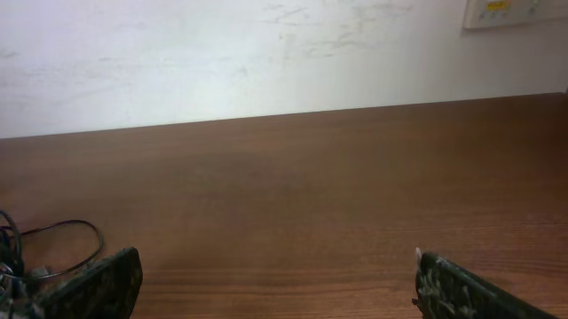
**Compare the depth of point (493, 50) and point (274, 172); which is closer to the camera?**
point (274, 172)

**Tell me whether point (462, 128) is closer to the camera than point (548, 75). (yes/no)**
yes

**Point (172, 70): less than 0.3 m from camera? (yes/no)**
no

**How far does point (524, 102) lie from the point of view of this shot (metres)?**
around 0.564 m

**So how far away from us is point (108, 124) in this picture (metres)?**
around 0.635 m

